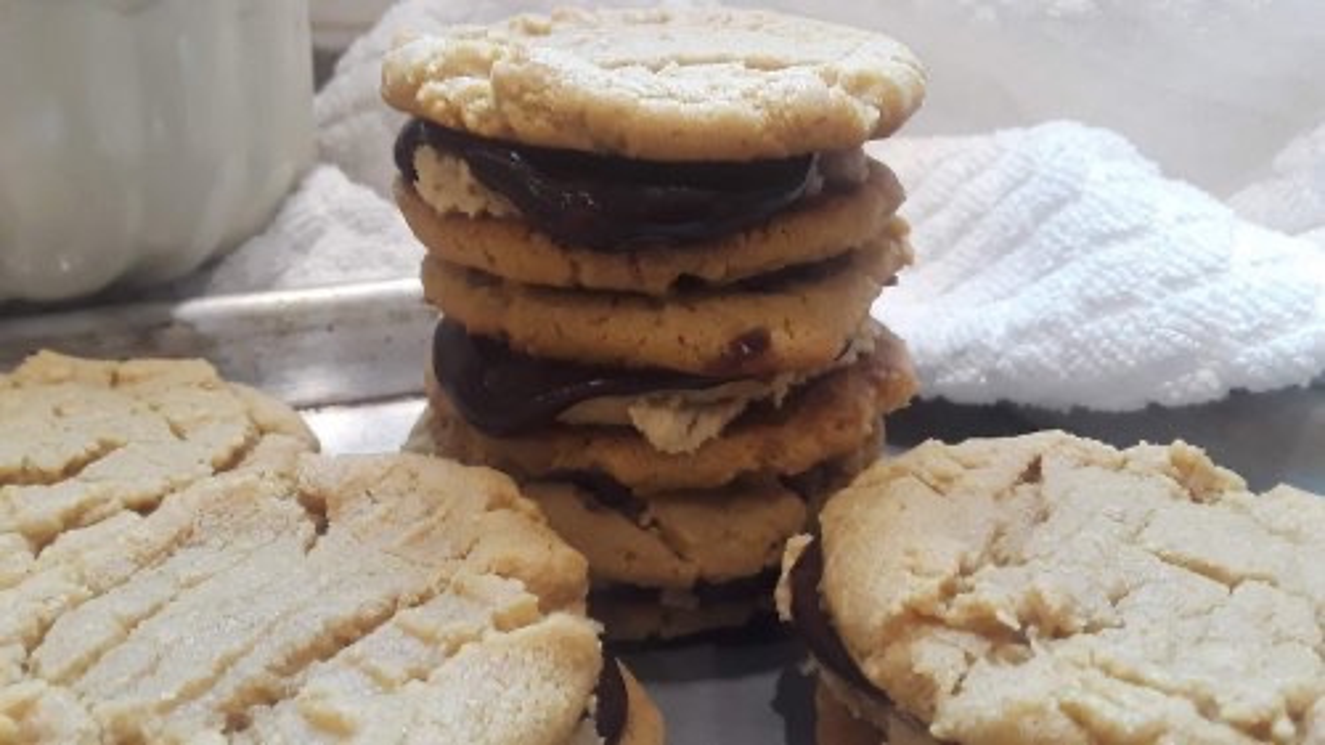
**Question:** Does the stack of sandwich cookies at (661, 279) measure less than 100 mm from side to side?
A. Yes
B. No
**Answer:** A

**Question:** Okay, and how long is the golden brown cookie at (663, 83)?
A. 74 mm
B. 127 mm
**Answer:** A

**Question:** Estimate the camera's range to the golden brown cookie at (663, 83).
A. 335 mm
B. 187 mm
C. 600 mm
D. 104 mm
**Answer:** A

